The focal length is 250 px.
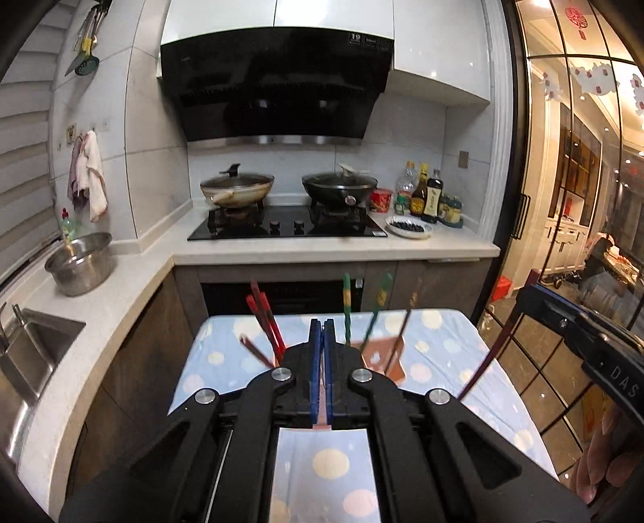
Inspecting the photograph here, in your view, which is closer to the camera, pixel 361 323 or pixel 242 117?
pixel 361 323

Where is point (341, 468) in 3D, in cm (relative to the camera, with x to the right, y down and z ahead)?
(2.8, 30.4, 26.7)

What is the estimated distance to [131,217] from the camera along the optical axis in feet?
2.127

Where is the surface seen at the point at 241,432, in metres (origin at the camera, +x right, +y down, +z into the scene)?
(-0.021, 0.046, 0.052)

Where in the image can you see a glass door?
[564,201]

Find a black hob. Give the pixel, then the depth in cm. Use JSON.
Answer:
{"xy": [288, 227], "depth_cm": 95.2}

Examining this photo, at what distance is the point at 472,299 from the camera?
1030 mm

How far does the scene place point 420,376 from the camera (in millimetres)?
430

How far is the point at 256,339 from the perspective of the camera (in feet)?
1.630

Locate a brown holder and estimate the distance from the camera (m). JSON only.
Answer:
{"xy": [382, 358], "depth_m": 0.353}

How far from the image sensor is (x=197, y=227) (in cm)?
92.6

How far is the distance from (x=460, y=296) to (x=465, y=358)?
2.031 ft

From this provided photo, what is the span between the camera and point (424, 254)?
85.3 cm

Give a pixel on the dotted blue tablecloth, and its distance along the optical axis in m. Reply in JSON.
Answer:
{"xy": [435, 334], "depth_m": 0.541}

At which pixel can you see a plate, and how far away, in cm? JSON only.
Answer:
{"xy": [409, 227], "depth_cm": 97.2}

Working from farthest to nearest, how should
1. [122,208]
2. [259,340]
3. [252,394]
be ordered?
[122,208], [259,340], [252,394]

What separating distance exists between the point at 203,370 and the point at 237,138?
3.445 feet

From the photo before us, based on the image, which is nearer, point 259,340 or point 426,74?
point 259,340

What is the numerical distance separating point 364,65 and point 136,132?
2.814 ft

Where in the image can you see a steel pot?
[81, 264]

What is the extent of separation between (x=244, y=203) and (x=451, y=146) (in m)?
1.154

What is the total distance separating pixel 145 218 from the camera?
0.733m

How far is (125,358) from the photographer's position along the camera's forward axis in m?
0.417
